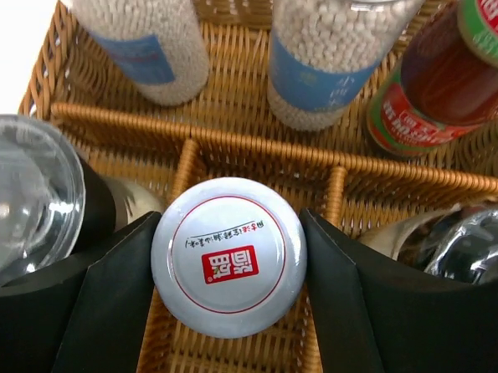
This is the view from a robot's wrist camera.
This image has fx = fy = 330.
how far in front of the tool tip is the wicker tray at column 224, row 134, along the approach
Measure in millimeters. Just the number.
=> 54
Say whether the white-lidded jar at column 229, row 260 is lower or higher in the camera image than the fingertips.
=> Lower
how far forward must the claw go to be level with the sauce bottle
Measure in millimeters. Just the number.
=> 29
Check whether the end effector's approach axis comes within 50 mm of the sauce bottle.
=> No
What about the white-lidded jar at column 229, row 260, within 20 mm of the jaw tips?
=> No
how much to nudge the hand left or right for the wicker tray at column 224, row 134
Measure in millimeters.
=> left 4
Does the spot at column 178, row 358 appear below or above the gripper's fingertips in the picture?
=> Below
